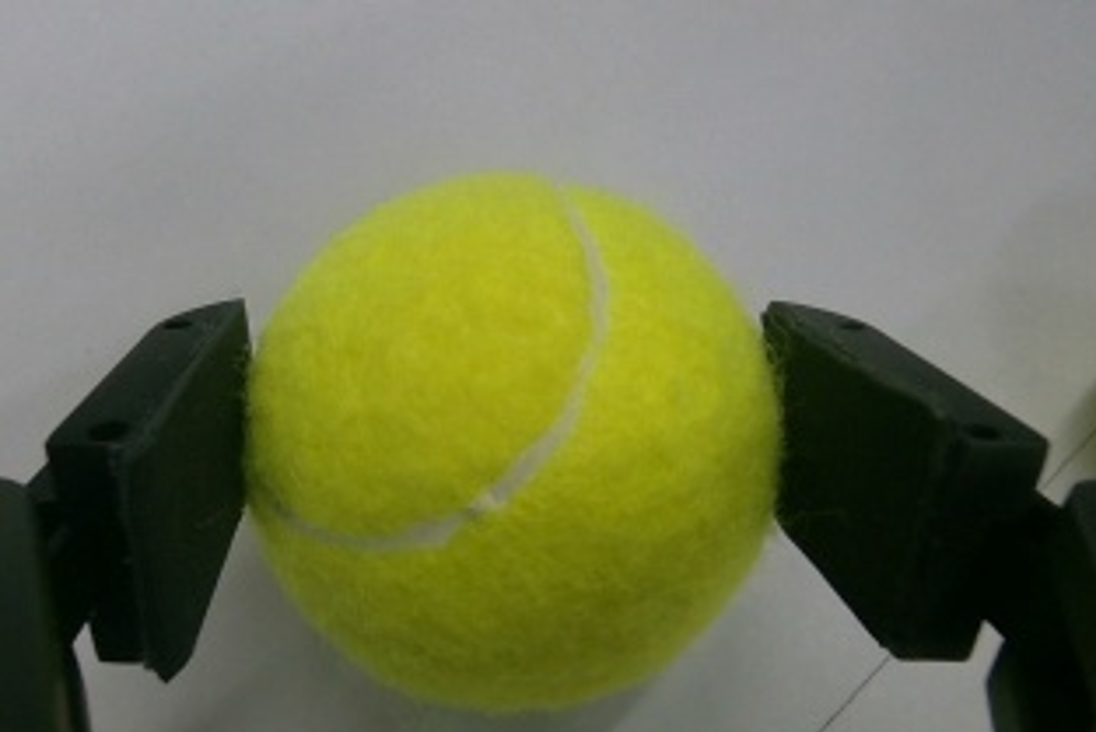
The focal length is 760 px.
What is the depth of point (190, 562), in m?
0.085
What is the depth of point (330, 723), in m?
0.116
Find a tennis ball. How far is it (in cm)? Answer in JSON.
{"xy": [512, 411], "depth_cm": 7.0}
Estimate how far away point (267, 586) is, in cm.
12.2
